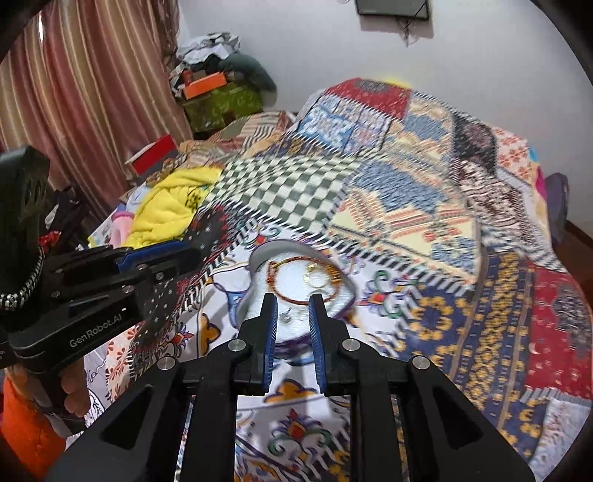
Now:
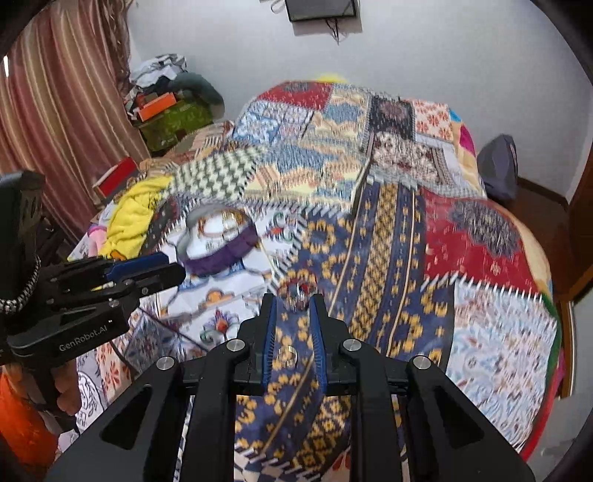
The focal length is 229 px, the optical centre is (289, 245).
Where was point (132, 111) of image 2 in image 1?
[177, 88]
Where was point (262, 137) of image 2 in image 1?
[334, 139]
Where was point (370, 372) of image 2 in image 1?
on the gripper
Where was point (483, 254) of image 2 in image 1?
[572, 359]
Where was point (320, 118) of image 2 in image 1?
[400, 128]
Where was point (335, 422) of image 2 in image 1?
out of view
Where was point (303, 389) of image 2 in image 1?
out of view
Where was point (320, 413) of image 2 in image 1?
out of view
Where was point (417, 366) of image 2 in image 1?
on the gripper
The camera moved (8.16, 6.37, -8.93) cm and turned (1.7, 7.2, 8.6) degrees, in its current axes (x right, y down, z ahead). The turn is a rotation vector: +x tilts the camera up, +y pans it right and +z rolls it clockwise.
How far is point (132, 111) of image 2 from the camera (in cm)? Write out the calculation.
Match in image 1: (177, 88)
Lens distortion: too large to triangulate
Depth ≈ 126.2 cm
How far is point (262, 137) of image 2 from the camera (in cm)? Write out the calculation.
Match in image 1: (334, 139)
Lens distortion: too large to triangulate
Depth ≈ 59.7 cm
